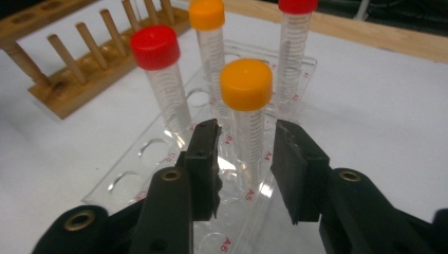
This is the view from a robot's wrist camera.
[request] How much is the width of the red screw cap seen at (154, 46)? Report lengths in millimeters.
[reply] approx. 20 millimeters
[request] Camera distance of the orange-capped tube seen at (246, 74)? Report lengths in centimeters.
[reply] approx. 8.8 centimeters
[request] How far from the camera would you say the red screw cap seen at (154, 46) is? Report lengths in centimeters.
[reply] approx. 9.7 centimeters
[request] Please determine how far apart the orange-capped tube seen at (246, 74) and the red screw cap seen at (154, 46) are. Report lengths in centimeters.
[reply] approx. 4.1 centimeters
